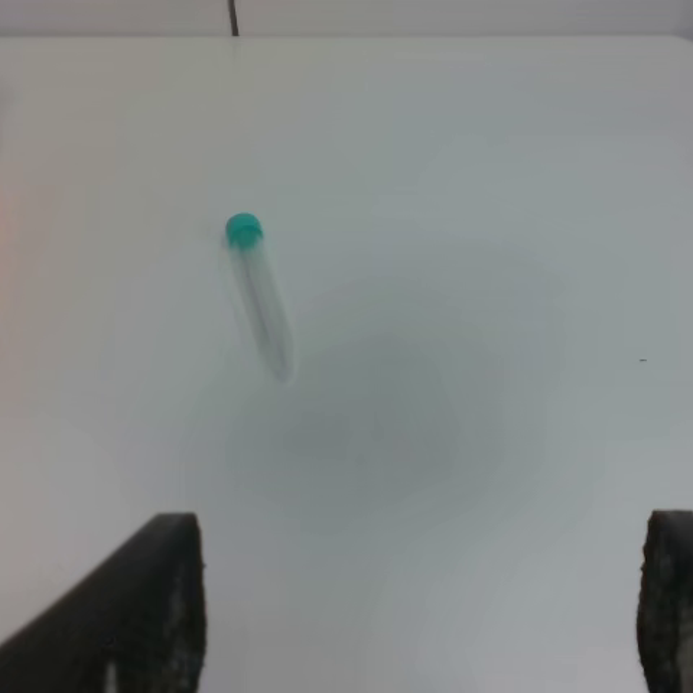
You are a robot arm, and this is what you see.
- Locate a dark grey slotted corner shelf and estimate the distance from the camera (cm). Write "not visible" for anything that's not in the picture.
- not visible
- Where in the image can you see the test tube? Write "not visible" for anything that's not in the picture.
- (x=257, y=298)
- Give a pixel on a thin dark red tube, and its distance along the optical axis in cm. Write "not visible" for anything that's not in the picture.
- not visible
